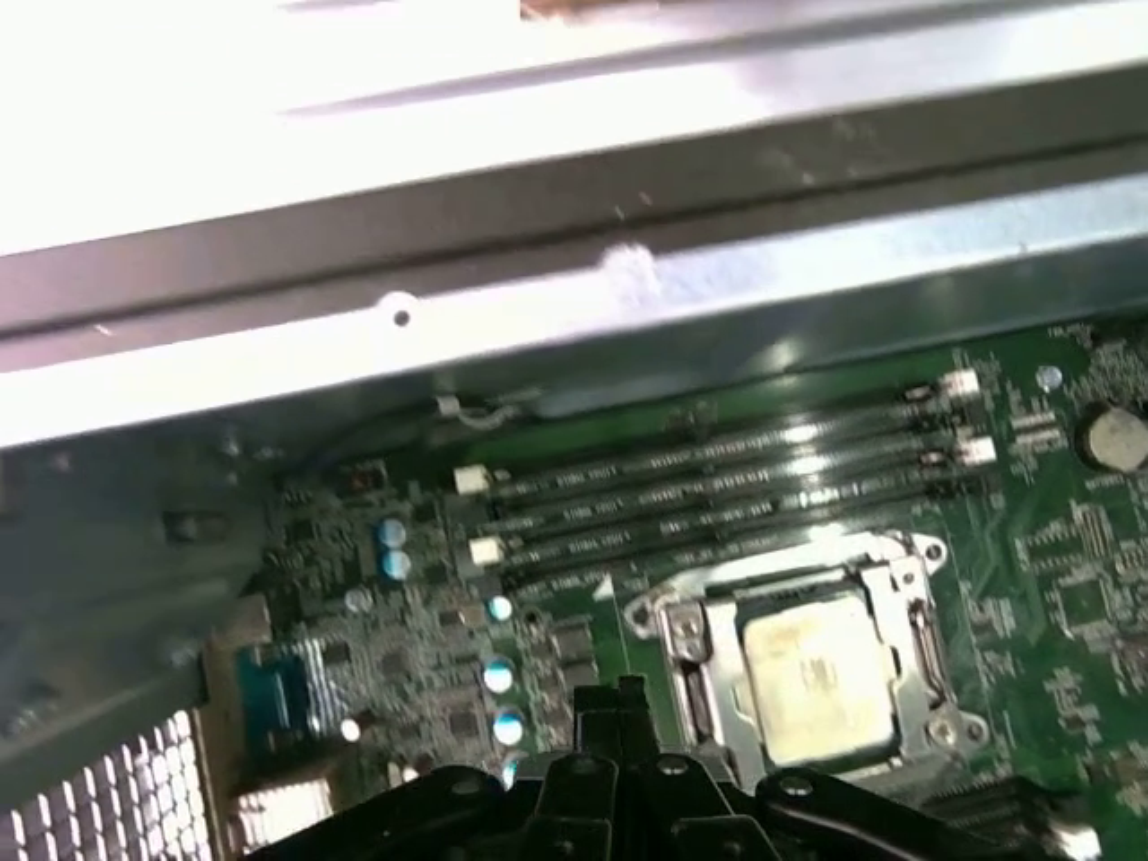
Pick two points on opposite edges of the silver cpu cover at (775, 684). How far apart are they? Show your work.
Real size ≈ 8.2 cm
Edge pixels: (676, 708), (940, 646)
Size in pixels = √((940 - 676)² + (708 - 646)²) = 271 px
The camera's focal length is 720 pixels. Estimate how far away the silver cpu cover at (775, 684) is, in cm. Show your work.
Depth = focal length · real size / size in pixels = 720 · 8.2 / 271 = 21.8 cm
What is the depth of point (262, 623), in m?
0.186
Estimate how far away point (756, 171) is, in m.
0.072
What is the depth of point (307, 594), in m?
0.211
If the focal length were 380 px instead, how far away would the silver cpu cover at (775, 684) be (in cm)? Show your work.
Depth = focal length · real size / size in pixels = 380 · 8.2 / 271 = 11.5 cm
